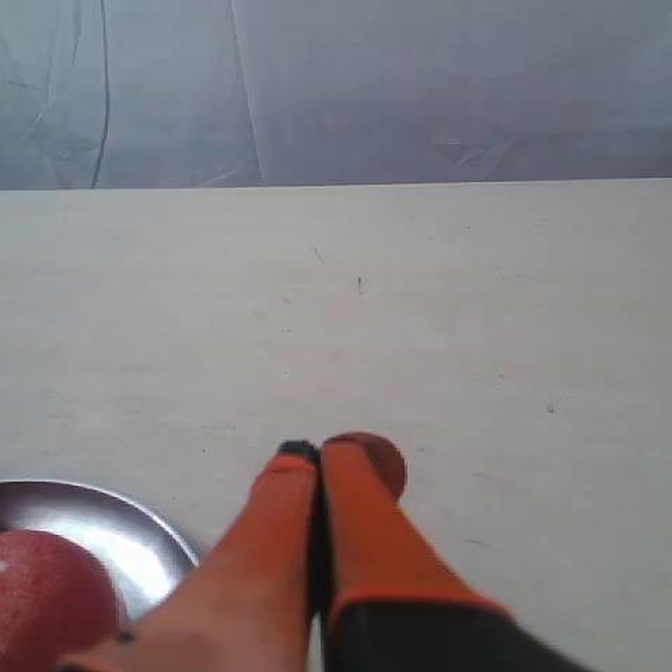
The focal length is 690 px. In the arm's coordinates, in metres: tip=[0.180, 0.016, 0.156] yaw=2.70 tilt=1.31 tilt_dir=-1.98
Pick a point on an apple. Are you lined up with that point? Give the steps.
Apple: pixel (4, 609)
Where the gripper would land if lowered vertically: below the picture
Gap right in the picture ~ -0.122 m
Gap up in the picture ~ 0.056 m
Picture right, in the arm's axes = (cos(yaw), sin(yaw)) = (cos(2.70), sin(2.70)) = (-0.904, 0.427)
Picture up, in the arm's axes = (-sin(yaw), cos(yaw)) = (-0.427, -0.904)
Move = gap right * picture right + gap up * picture up = -0.122 * (-0.904, 0.427) + 0.056 * (-0.427, -0.904) = (0.086, -0.103) m
Target = tip + move = (0.180, 0.016) + (0.086, -0.103) = (0.266, -0.087) m
Length of the move = sqrt(0.086**2 + (-0.103)**2) = 0.134 m
Lined up (within 0.02 m)? 0.134 >= 0.02, so no
